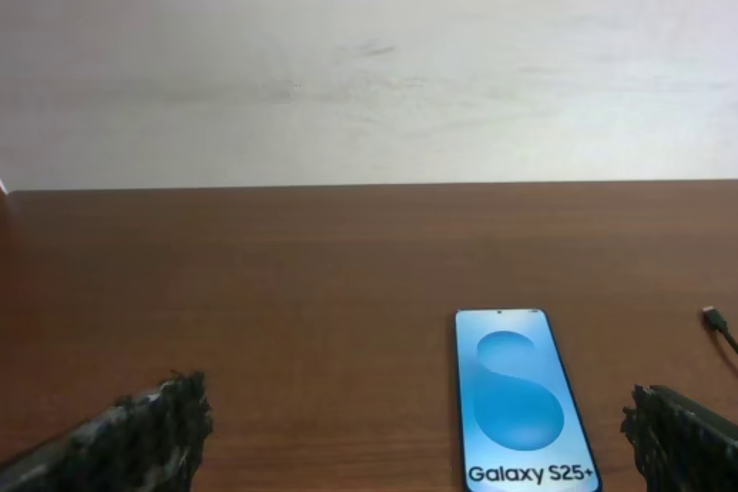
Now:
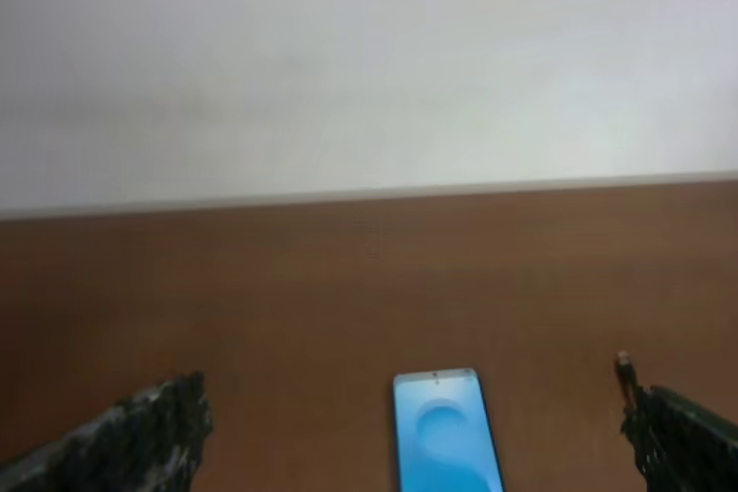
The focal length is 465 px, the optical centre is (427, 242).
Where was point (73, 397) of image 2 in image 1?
[149, 305]
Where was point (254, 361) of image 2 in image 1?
[317, 291]
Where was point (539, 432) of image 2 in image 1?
[614, 366]
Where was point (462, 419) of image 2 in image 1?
[528, 343]
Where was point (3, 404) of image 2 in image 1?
[90, 305]
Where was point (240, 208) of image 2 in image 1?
[316, 189]
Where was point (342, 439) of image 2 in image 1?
[399, 355]
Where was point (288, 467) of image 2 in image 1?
[342, 371]
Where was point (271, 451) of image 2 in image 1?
[326, 358]
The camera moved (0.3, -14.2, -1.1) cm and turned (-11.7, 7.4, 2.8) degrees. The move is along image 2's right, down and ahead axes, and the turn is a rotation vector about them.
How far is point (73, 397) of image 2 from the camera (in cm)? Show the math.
Same point in image 1: (149, 305)
Lens distortion: small
With the camera's turn undone = (149, 305) rotated by (11.7, -7.4, -2.8) degrees = (65, 227)
Shift in y = 227 - 397 = -170 px
Pixels from centre = 227 - 242 = -15 px
Depth = (focal length * move down - pixels from centre * move ahead) / shift = (465 * (-14.2) - (-15) * (-1.1)) / (-170) = (-6603 - 16.5) / (-170) = -6619.5 / (-170) = 38.9 cm
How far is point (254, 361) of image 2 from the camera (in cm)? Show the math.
Same point in image 1: (317, 291)
Lens distortion: small
With the camera's turn undone = (317, 291) rotated by (11.7, -7.4, -2.8) degrees = (252, 203)
Shift in y = 203 - 361 = -158 px
Pixels from centre = 203 - 242 = -39 px
Depth = (focal length * move down - pixels from centre * move ahead) / shift = (465 * (-14.2) - (-39) * (-1.1)) / (-158) = (-6603 - 42.9) / (-158) = -6645.9 / (-158) = 42.1 cm
